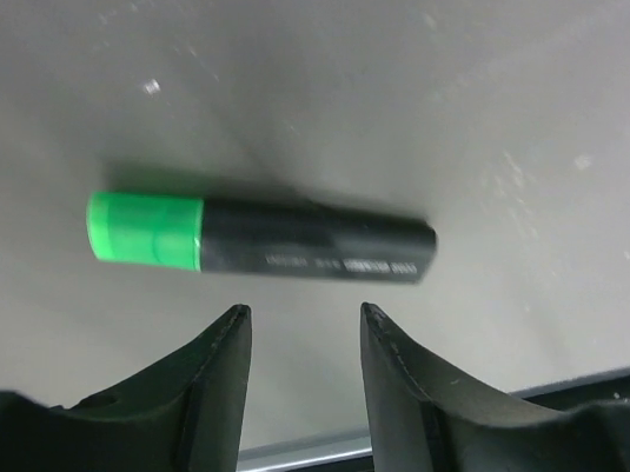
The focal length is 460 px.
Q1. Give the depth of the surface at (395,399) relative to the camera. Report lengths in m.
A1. Roughly 0.09 m.

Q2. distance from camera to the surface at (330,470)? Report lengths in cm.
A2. Roughly 33 cm.

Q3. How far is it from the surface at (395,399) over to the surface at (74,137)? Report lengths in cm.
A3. Roughly 11 cm.

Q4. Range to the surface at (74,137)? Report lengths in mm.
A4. Roughly 127 mm.

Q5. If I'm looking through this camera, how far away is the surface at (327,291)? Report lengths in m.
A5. Roughly 0.18 m.

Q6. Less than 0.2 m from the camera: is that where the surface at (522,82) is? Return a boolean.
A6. True

